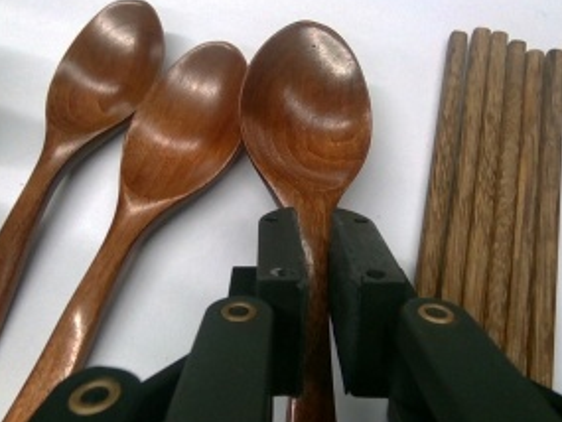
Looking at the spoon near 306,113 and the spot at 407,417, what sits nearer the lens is the spot at 407,417.
